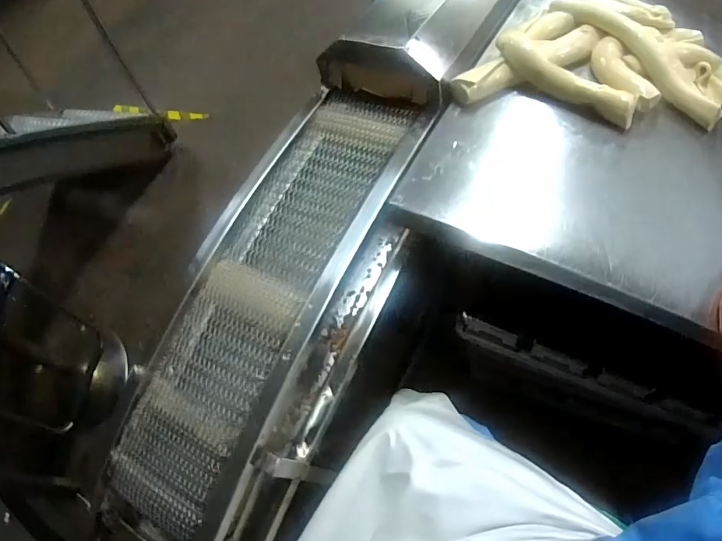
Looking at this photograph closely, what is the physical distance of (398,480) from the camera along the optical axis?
56.9 centimetres

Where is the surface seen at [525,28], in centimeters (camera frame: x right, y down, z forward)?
(24.5, -39.5, 66.3)

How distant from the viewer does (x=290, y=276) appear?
1.956 feet

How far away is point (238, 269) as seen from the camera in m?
0.623

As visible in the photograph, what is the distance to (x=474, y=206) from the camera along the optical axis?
1.950ft

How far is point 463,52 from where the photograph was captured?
2.183 ft

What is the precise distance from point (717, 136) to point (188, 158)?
178.4cm

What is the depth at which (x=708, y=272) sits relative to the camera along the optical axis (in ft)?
1.579

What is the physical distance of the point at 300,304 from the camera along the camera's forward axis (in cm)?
57.2

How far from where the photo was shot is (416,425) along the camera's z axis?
61.0cm

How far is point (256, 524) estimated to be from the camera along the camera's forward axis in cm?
56.1

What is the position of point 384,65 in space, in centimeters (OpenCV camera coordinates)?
(2.6, -30.1, 65.6)

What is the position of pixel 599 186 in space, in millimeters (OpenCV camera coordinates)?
(310, -117, 570)
